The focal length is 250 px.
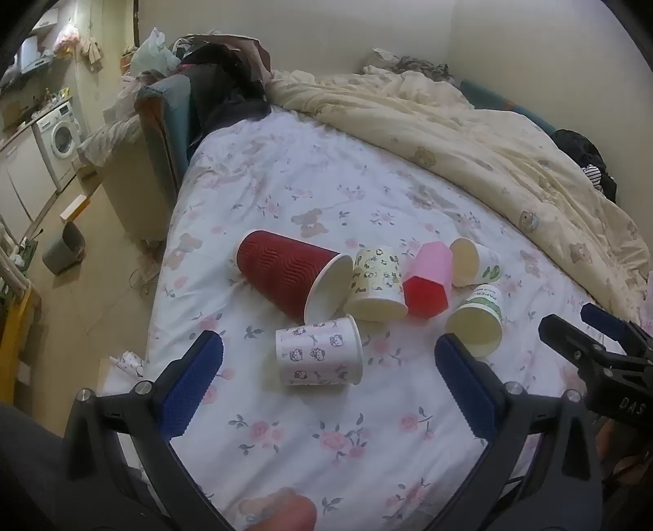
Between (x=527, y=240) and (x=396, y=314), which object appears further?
(x=527, y=240)

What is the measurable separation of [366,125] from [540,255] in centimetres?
53.9

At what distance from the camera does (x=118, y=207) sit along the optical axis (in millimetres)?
672

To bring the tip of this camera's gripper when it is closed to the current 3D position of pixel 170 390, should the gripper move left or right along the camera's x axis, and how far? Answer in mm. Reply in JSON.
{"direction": "left", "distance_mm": 53}

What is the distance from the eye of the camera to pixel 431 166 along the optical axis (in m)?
0.533

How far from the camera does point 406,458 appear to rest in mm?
183

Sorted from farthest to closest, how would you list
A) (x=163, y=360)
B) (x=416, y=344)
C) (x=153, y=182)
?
(x=153, y=182) → (x=416, y=344) → (x=163, y=360)

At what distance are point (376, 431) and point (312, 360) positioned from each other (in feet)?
0.345

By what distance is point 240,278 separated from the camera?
0.309m

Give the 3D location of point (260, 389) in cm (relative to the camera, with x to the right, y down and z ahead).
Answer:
(-6.6, 12.5, 21.8)

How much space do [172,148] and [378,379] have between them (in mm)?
555

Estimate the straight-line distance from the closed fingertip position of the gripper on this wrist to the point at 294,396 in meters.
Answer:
0.138

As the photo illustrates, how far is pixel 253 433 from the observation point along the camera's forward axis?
18.4cm

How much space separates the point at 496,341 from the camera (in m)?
0.232

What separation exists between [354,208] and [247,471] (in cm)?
41.3

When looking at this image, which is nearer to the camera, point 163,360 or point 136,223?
point 163,360

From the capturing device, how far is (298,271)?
242 millimetres

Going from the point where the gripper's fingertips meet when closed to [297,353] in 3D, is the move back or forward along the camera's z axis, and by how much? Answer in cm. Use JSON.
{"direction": "forward", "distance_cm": 7.0}

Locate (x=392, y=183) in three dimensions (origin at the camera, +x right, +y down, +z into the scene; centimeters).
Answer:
(13.8, -16.9, 51.0)

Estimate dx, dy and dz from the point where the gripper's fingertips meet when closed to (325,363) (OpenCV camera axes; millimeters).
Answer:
(-2, 50, 69)

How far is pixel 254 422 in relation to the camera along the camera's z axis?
192 mm

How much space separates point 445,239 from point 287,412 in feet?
1.235

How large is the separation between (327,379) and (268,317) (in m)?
0.107

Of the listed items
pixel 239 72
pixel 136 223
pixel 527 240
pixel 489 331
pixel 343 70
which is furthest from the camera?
pixel 343 70

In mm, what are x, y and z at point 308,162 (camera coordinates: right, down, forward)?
(-42, -216, 518)

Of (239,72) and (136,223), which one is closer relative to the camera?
(136,223)

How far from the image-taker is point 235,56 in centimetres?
75.9
